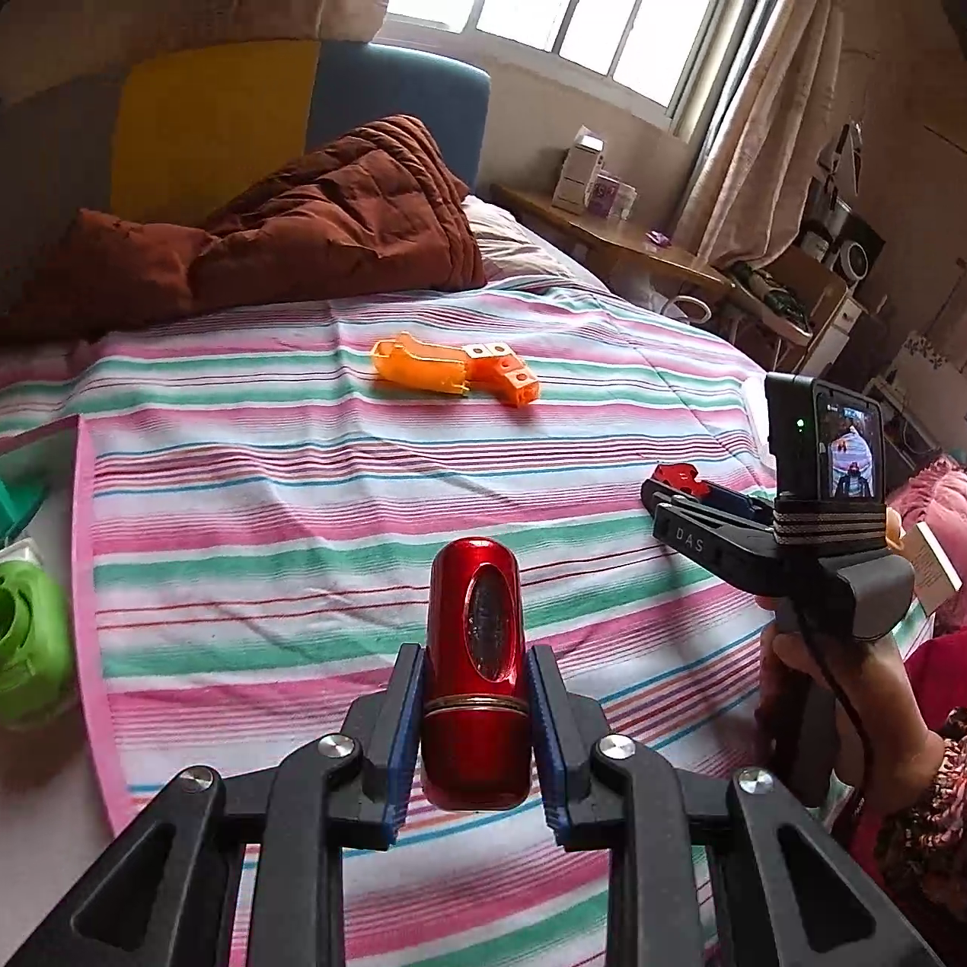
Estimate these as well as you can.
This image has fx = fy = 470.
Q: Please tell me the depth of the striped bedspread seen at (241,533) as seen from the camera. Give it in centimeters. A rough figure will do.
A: Close to 21 centimeters.
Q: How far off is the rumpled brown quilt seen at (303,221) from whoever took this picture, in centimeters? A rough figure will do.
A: Around 33 centimeters.
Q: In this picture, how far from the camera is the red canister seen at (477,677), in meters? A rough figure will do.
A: Its depth is about 0.10 meters.
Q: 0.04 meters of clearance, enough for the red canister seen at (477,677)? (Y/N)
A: Y
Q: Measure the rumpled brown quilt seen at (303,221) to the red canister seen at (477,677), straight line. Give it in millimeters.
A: Approximately 418 millimeters.
